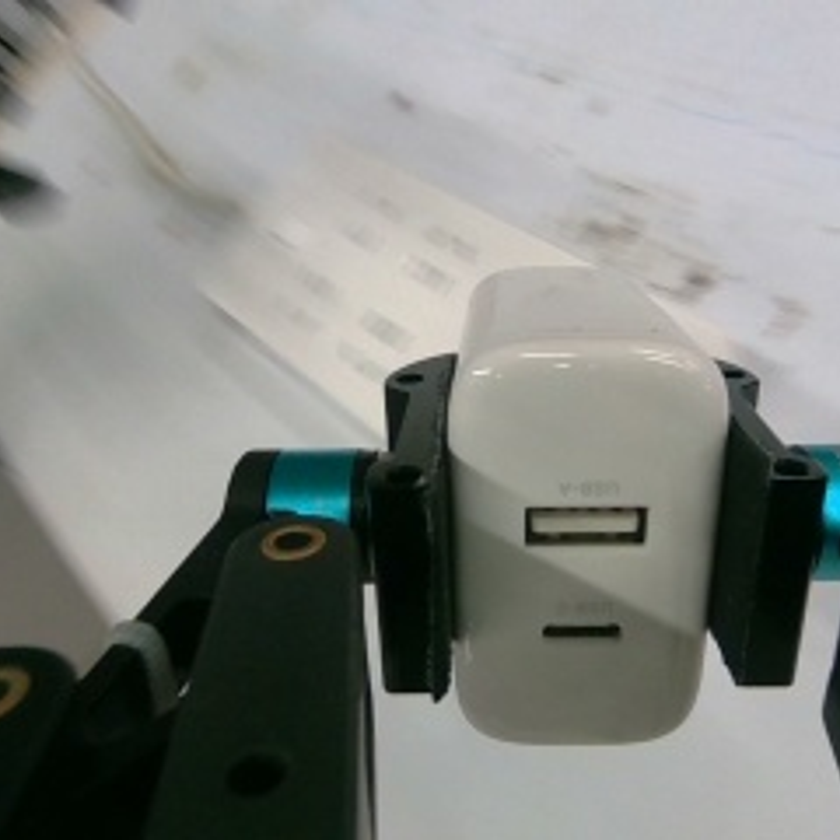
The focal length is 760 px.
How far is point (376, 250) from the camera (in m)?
0.286
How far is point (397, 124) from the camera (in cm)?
35.0
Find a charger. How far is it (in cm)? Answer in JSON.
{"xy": [589, 393], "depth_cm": 8.4}
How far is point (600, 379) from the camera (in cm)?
8.4
